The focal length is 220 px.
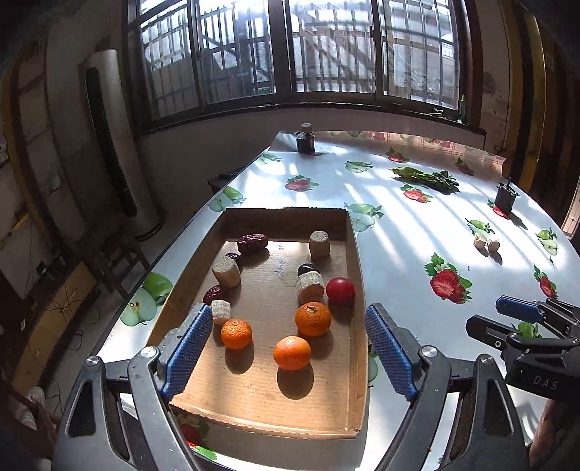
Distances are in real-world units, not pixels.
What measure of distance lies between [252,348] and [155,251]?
5.553 ft

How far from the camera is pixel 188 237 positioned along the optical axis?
332 mm

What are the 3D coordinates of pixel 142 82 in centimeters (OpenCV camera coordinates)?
(-129.7, -142.9, 125.0)

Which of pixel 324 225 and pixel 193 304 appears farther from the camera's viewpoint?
pixel 324 225

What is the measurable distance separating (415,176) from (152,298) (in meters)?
0.602

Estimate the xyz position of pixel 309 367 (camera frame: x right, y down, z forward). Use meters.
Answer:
(0.019, 0.117, 0.188)

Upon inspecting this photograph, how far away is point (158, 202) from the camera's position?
6.084 feet

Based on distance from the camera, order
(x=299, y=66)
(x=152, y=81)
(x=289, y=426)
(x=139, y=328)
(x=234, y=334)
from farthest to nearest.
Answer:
(x=152, y=81)
(x=299, y=66)
(x=139, y=328)
(x=234, y=334)
(x=289, y=426)

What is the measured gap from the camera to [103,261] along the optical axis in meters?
1.019

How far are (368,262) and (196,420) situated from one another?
281 mm

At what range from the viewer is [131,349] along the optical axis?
0.191m

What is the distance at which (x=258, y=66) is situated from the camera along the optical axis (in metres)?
1.140

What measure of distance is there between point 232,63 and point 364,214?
1.529 m

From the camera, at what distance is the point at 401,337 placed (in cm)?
7.6

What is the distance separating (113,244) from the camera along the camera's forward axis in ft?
4.474

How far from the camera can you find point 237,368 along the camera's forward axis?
19.0 centimetres

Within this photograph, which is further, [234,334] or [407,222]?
[407,222]
